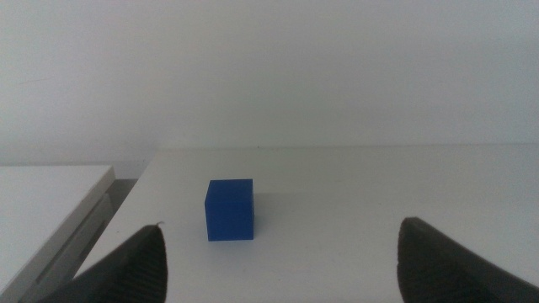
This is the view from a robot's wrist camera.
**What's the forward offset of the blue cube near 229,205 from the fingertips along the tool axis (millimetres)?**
257 mm

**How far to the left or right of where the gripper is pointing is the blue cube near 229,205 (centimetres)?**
4.6 cm left

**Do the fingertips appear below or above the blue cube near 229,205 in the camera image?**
below

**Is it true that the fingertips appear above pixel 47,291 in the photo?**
yes

